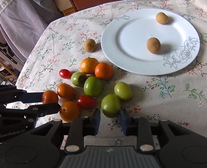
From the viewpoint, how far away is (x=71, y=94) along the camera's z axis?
0.204m

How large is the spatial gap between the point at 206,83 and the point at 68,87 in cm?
22.7

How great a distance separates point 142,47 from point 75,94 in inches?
5.95

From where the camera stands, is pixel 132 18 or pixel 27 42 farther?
pixel 27 42

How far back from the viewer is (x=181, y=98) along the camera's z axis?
15.8 centimetres

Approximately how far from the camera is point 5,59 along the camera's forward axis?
2.159ft

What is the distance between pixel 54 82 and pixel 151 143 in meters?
0.238

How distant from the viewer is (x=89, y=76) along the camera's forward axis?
22.3 centimetres

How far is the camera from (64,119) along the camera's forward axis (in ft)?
0.596

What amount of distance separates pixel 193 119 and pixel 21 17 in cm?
72.5

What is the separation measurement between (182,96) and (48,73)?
0.278m

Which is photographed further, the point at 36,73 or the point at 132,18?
the point at 36,73

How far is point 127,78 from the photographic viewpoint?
204 millimetres

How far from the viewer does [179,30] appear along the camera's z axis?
214mm

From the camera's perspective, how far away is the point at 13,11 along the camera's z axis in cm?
41.2

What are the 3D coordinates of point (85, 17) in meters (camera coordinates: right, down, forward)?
(-0.061, -0.213, 0.362)

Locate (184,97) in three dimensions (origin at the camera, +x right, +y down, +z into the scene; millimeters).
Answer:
(118, 20, 157)

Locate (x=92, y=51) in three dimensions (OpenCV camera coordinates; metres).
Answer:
(-0.023, -0.069, 0.260)

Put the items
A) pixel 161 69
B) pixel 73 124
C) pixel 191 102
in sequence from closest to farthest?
pixel 73 124
pixel 191 102
pixel 161 69

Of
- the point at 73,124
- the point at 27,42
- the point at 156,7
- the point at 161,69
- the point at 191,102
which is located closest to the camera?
the point at 73,124

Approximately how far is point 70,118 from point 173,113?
151 millimetres

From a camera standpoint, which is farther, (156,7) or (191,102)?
(156,7)

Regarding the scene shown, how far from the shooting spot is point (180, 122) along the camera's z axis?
142 mm
